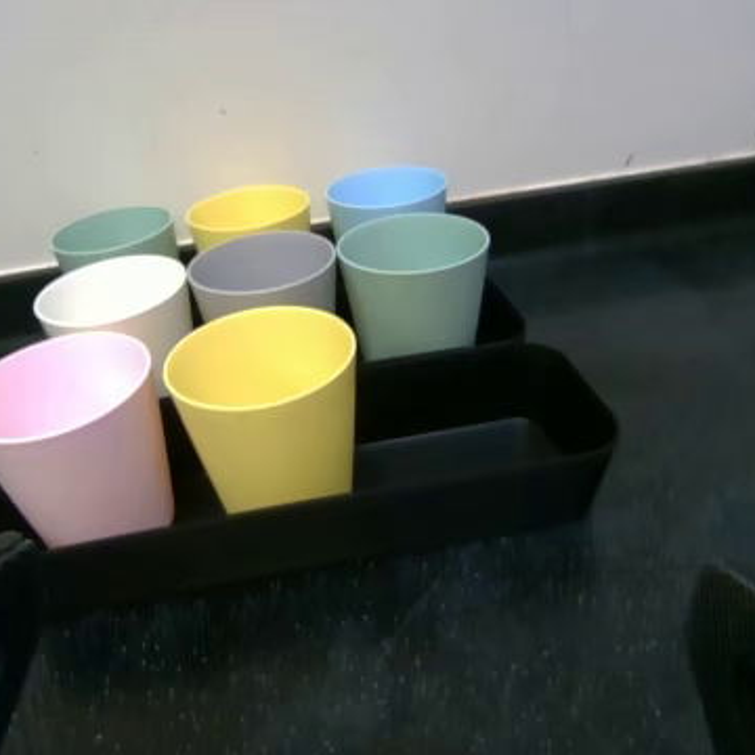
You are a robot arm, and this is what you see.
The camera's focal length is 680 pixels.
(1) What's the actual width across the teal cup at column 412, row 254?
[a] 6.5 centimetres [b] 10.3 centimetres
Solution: [a] 6.5 centimetres
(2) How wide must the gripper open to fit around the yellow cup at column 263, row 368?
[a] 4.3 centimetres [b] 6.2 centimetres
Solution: [b] 6.2 centimetres
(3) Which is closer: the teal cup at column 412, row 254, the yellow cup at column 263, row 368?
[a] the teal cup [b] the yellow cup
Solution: [b] the yellow cup
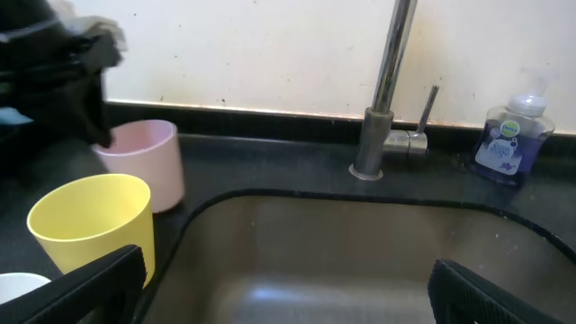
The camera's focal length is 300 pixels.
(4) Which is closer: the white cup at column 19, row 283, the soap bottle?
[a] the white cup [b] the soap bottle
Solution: [a] the white cup
